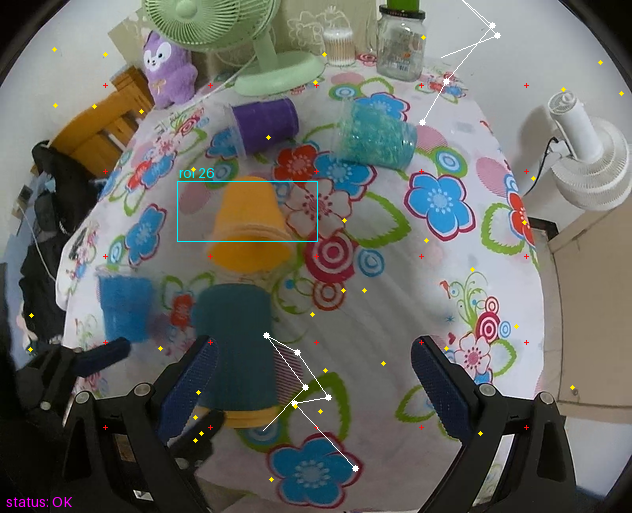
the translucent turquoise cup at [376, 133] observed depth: 0.20 m
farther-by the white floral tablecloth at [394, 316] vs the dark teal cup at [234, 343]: 0.03 m
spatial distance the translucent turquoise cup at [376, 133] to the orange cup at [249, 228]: 0.15 m
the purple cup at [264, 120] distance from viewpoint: 0.24 m
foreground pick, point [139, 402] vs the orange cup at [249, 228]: Point [139, 402]
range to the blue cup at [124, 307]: 0.19 m
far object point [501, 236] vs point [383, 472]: Point [501, 236]
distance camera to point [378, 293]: 0.21 m
